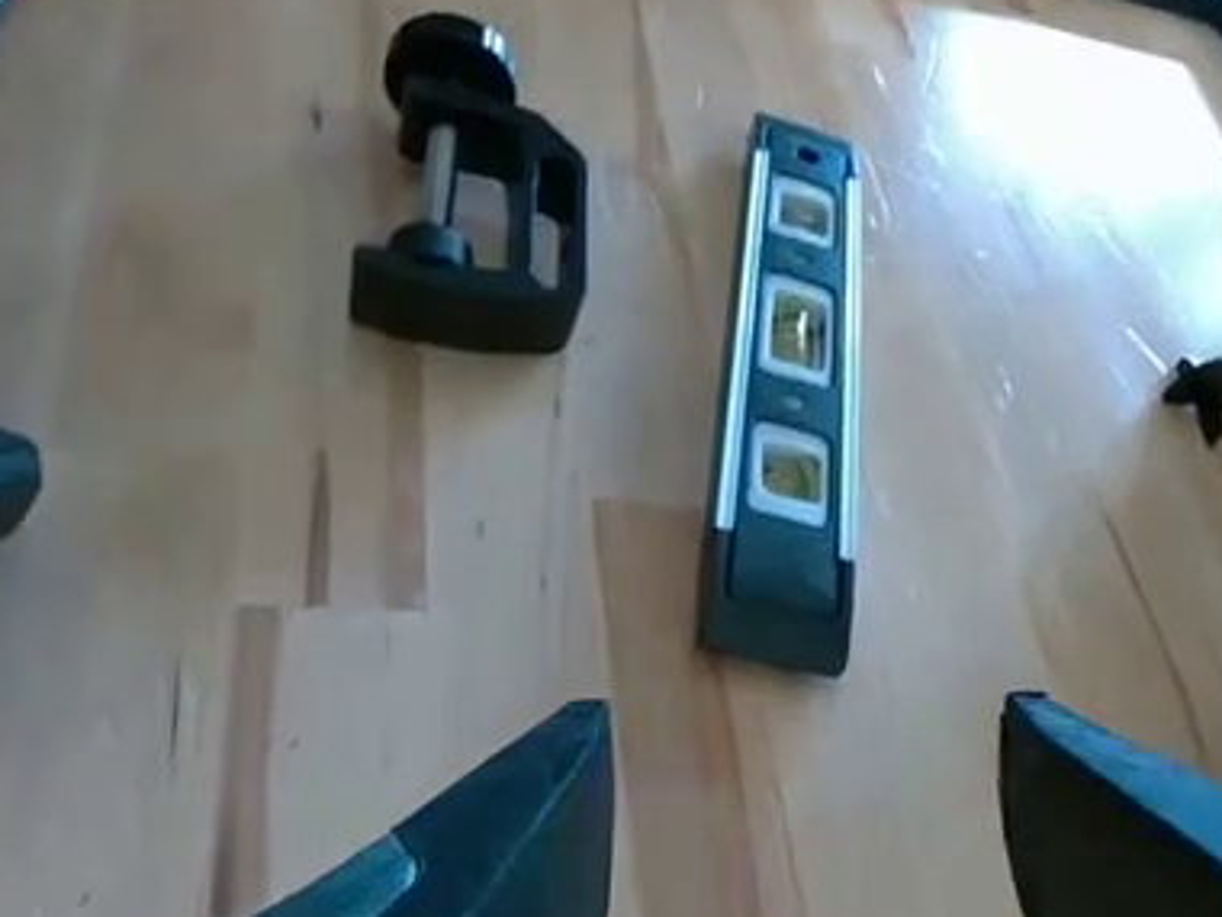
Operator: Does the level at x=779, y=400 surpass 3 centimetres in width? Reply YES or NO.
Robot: YES.
